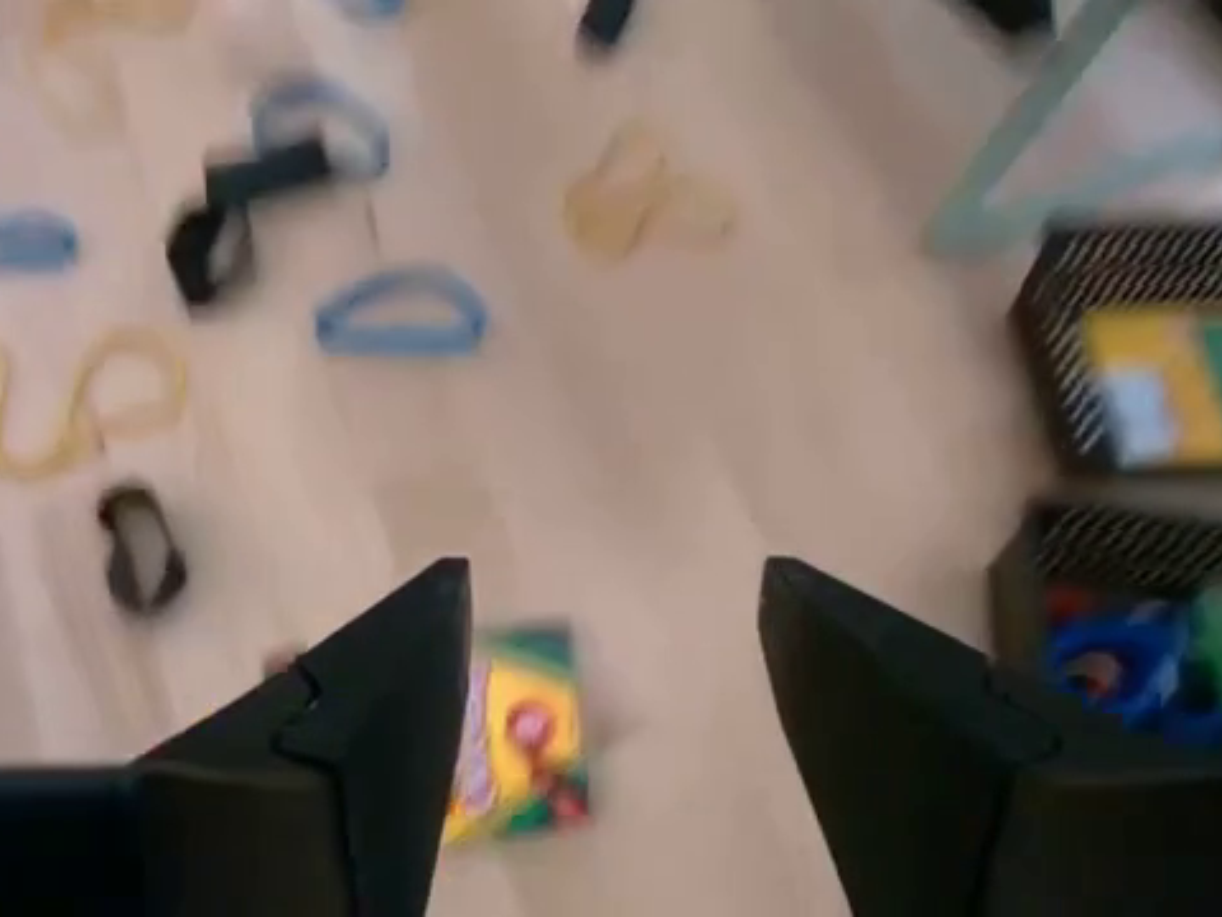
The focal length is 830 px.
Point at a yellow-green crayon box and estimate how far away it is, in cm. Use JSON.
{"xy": [520, 762], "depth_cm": 29.3}
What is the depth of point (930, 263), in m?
0.40
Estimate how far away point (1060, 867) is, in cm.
5.5
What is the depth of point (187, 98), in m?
0.41
